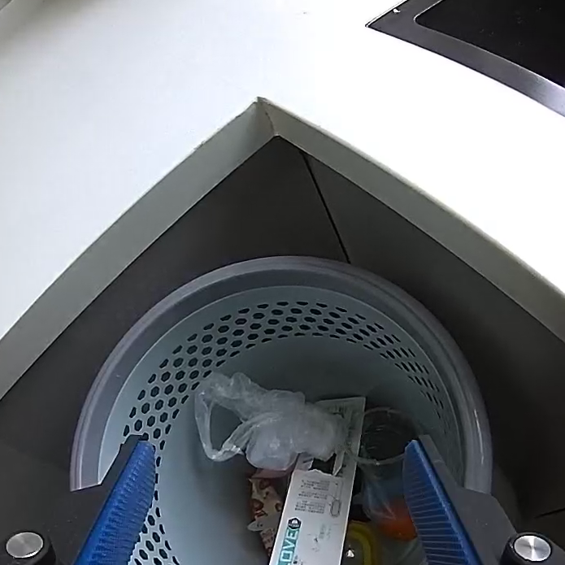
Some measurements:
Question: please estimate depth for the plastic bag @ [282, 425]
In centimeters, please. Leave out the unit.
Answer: 39.5

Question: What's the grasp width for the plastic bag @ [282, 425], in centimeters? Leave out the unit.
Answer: 6.5

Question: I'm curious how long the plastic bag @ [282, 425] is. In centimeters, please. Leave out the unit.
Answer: 13.0

